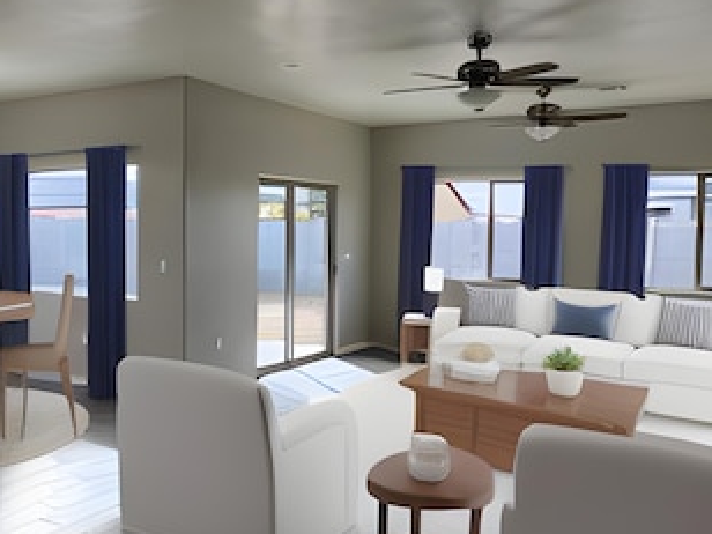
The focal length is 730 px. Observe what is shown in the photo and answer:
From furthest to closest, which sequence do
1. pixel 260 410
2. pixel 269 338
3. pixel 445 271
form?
pixel 445 271
pixel 269 338
pixel 260 410

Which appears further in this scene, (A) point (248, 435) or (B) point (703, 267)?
(B) point (703, 267)

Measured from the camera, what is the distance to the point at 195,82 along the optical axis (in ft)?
19.5

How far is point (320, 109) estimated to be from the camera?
25.4 feet

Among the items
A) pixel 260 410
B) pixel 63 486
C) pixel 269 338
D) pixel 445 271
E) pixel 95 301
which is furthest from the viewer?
pixel 445 271

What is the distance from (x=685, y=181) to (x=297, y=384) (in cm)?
436

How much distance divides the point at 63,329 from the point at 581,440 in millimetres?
3769

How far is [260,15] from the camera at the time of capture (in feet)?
13.8

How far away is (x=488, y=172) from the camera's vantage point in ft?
28.2

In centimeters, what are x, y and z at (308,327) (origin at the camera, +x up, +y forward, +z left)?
(-66, 820, 56)

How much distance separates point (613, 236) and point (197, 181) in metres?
4.33

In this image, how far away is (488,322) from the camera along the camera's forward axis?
304 inches

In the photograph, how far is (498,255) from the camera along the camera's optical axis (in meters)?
8.72

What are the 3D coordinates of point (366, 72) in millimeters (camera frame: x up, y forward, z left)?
(1553, 5927, -54)

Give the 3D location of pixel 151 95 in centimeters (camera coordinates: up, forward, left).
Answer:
(146, 599, 174)

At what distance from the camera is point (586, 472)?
2.42 m

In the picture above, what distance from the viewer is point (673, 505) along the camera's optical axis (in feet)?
7.65

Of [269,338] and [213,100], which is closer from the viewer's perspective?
[213,100]

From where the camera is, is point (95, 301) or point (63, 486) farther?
point (95, 301)

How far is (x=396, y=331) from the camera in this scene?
9115 mm

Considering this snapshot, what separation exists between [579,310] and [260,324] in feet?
9.80

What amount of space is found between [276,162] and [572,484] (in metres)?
5.22

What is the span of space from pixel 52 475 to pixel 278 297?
377cm
